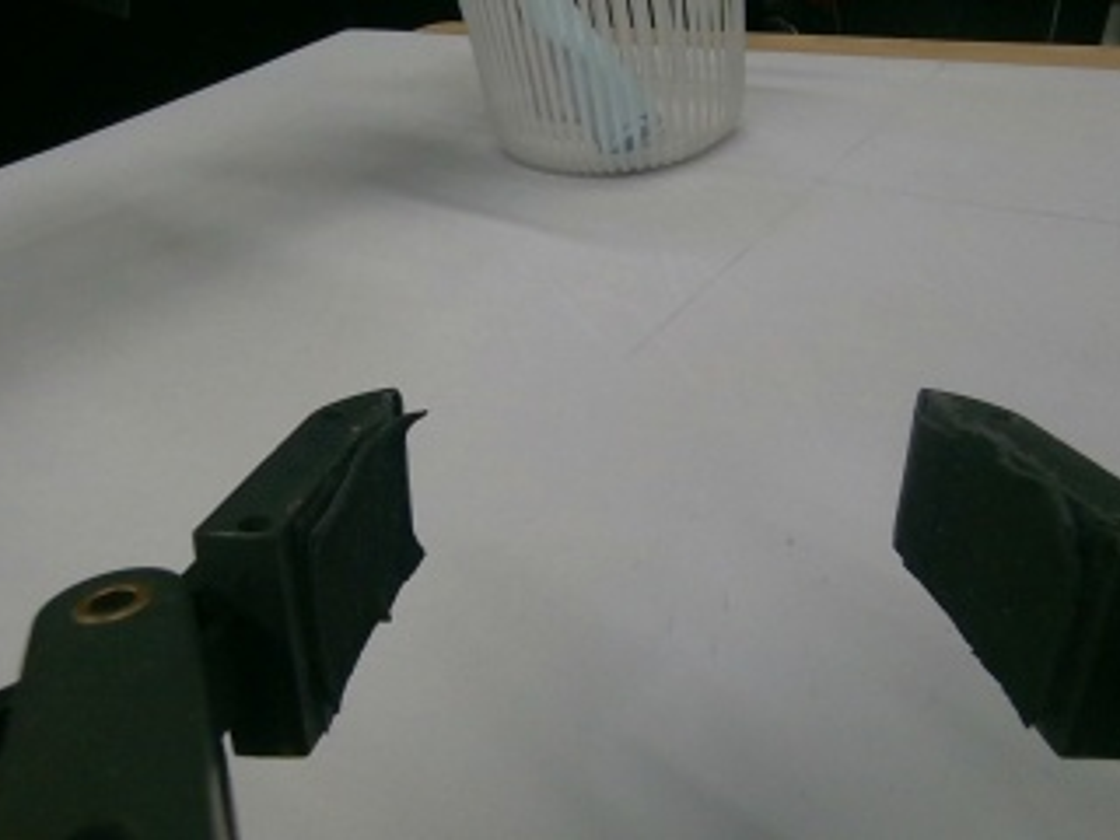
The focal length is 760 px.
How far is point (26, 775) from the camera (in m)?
0.049
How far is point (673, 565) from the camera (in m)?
0.174
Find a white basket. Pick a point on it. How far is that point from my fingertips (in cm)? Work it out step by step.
Where the fingertips would meet: pixel (654, 464), depth ≈ 11.2 cm
White basket: pixel (614, 75), depth ≈ 30.5 cm
Forward = object depth - fingertip depth = 30.5 - 11.2 = 19.3 cm
Right of the fingertips ≈ -0.1 cm
Down from the fingertips ≈ -14.5 cm
Distance = sqrt(forward^2 + right^2 + down^2) = sqrt(19.3^2 + (-0.1)^2 + (-14.5)^2) = 24.1 cm
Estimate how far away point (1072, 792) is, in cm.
12.7
